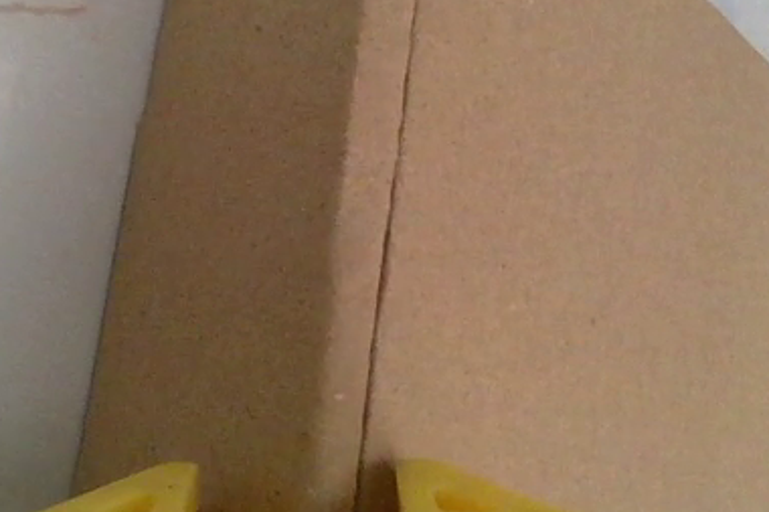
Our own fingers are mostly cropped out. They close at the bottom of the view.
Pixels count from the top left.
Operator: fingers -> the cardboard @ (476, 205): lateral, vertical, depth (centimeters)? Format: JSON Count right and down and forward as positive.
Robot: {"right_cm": 2.4, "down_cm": -2.8, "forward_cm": 2.3}
